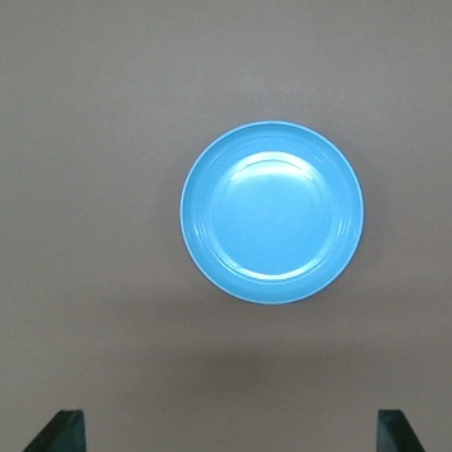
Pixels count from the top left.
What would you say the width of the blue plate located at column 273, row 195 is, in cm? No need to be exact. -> roughly 20 cm
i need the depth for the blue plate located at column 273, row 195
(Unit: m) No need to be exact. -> It's 0.55 m away.
